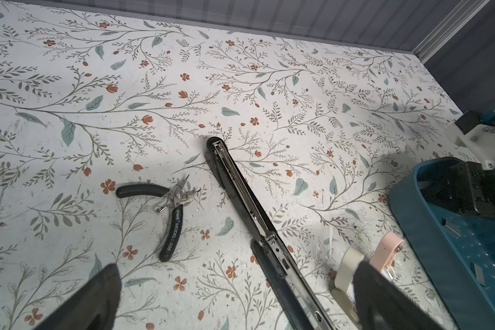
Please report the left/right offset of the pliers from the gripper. Maybe 2.8 inches to the left.
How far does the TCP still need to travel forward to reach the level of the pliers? 6.8 inches ahead.
